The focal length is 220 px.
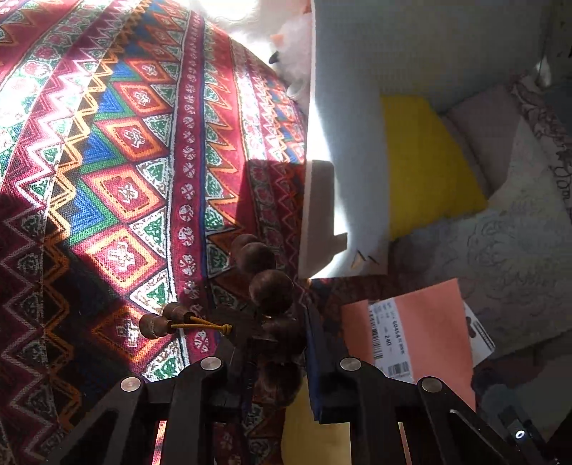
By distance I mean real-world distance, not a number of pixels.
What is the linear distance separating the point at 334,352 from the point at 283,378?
1.39 inches

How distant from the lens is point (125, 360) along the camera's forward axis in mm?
95

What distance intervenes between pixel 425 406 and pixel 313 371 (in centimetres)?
4.4

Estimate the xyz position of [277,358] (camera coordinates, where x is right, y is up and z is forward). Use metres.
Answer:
(-0.003, -0.057, 0.094)

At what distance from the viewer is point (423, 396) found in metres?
0.047

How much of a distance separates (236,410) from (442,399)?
6.5 centimetres

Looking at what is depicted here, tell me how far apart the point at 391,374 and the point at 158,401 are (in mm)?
168

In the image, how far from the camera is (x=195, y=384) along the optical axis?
5.8 cm

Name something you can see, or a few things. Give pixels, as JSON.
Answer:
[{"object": "patterned cloth", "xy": [125, 150]}, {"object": "white plush toy", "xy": [289, 43]}]

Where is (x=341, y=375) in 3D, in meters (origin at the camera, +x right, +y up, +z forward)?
(0.019, -0.048, 0.066)

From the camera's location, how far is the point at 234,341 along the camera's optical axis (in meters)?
0.086

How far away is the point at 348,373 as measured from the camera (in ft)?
0.213

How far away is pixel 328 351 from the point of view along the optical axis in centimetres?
8.0

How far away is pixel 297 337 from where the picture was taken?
9.6 cm

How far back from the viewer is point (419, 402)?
0.159 feet
